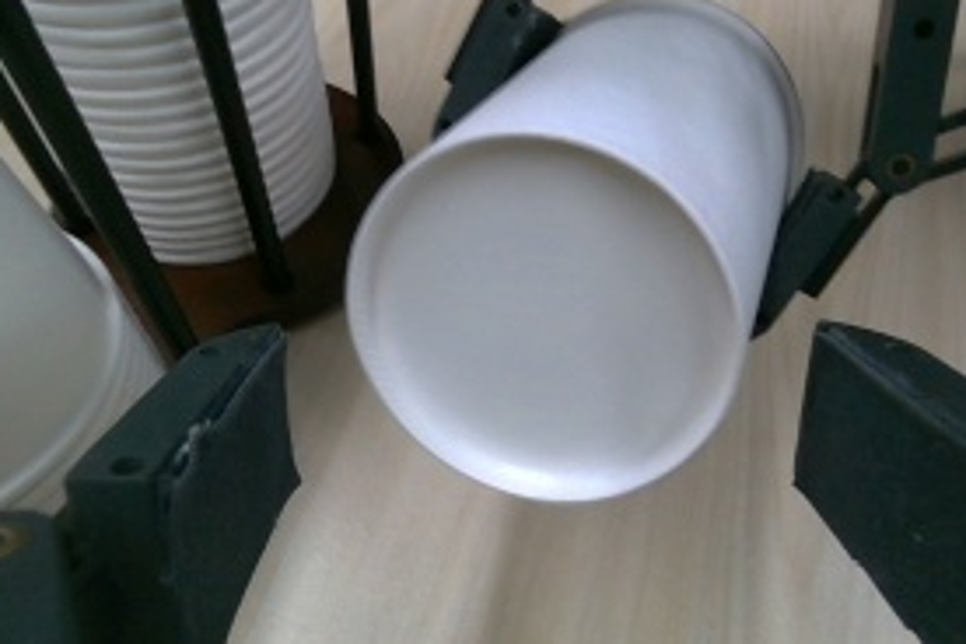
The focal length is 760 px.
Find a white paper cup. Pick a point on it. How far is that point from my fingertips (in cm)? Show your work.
Where the fingertips would meet: pixel (538, 373), depth ≈ 11.4 cm
White paper cup: pixel (561, 243), depth ≈ 9.6 cm
Ahead = object depth - fingertip depth = 9.6 - 11.4 = -1.8 cm
Right of the fingertips ≈ 0.1 cm
Down from the fingertips ≈ -1.8 cm
Total distance = sqrt(ahead^2 + right^2 + down^2) = sqrt((-1.8)^2 + 0.1^2 + (-1.8)^2) = 2.5 cm
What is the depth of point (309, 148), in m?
0.211
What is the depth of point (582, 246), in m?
0.095
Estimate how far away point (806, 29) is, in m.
0.308
